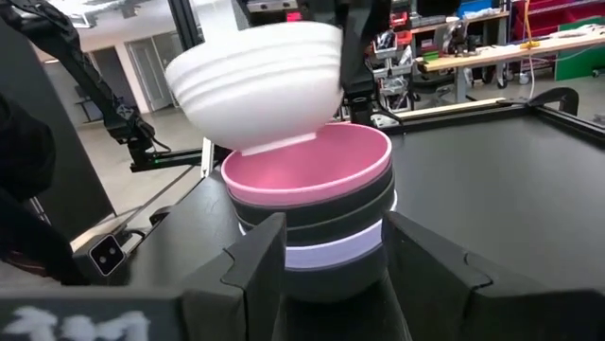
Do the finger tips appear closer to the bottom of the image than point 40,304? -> no
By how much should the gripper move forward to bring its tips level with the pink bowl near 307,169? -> 8.0 in
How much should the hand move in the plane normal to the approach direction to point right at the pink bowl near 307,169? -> left by 0.3 in and down by 2.2 in
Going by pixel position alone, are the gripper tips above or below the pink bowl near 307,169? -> below
